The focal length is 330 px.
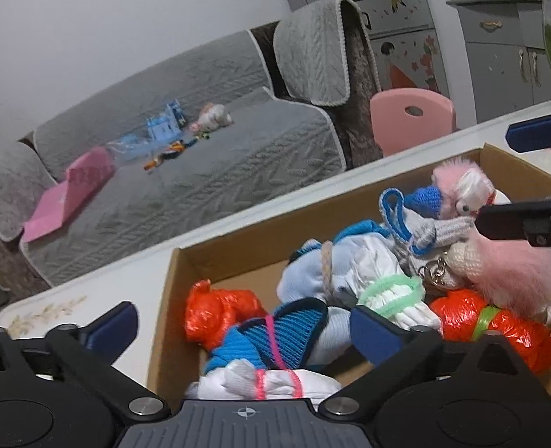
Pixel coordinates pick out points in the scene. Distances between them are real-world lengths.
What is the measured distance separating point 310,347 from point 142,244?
3.134ft

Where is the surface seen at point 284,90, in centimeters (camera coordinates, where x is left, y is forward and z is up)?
(-4.9, 144.6, 61.3)

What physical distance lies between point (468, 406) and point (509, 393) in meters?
0.013

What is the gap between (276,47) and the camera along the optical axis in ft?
4.146

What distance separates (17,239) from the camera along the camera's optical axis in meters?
0.934

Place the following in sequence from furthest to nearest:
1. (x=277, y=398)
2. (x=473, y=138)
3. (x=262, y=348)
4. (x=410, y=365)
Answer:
(x=473, y=138) → (x=262, y=348) → (x=277, y=398) → (x=410, y=365)

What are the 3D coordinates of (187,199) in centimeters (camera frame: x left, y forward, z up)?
(26.9, 99.3, 7.6)

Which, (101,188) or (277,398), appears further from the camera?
(101,188)

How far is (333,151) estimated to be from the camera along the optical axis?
104.7 centimetres

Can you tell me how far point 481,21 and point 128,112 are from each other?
1545 mm

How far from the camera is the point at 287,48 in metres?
1.123

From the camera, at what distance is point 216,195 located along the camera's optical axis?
1012 millimetres

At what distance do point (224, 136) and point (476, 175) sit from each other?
969mm

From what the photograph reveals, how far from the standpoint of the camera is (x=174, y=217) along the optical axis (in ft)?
3.295

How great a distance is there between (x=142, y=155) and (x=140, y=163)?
2.73 inches

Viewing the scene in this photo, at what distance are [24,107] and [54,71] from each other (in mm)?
251

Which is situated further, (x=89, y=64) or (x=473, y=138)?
(x=89, y=64)

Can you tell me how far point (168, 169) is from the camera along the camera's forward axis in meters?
1.020

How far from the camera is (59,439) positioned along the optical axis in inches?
1.58

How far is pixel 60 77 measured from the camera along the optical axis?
1.269 meters

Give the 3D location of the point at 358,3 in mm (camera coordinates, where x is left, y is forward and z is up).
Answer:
(-344, 1056, 855)

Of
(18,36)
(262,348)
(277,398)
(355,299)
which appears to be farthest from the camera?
(18,36)
